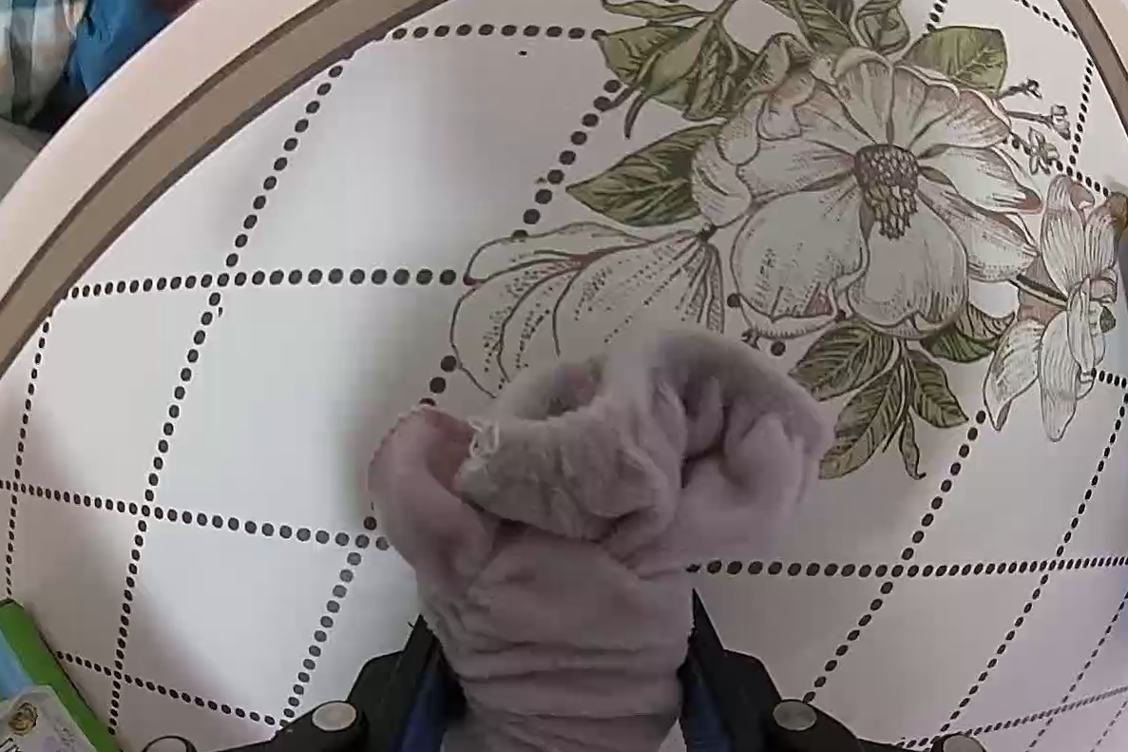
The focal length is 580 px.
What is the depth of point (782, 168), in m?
0.099
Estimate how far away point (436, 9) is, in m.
0.093
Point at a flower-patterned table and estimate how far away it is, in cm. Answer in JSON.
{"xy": [222, 376], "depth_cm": 10.9}
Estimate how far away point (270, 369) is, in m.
0.109
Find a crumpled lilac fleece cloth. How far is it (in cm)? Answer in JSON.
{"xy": [583, 529], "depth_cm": 7.8}
